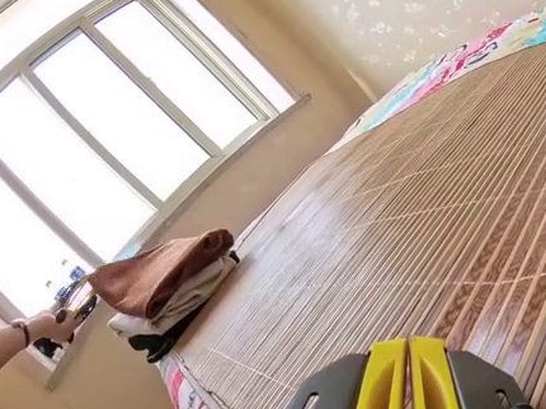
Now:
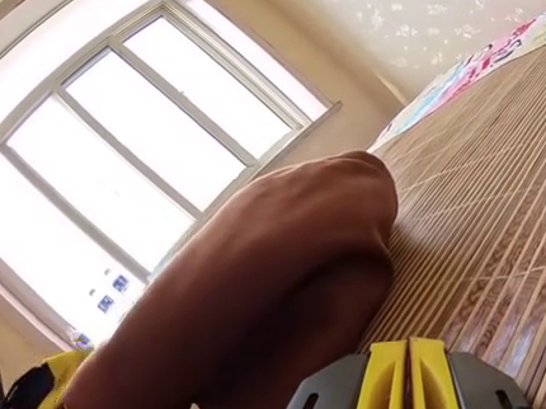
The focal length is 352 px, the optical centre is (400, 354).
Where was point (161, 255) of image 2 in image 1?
[120, 246]
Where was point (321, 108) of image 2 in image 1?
[289, 100]
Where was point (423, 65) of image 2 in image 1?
[395, 62]
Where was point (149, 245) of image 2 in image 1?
[107, 235]
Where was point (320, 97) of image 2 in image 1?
[289, 89]
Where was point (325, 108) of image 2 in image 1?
[293, 100]
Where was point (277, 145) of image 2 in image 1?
[242, 136]
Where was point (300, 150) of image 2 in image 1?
[265, 142]
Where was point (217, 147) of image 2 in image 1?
[182, 136]
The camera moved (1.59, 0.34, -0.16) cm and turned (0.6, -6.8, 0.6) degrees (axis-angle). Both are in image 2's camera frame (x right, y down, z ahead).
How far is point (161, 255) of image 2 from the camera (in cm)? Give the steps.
Same point in image 1: (120, 246)
Lens distortion: too large to triangulate
Depth ~ 150.8 cm
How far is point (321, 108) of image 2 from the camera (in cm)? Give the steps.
Same point in image 1: (289, 100)
Lens distortion: too large to triangulate
Depth ~ 170.7 cm
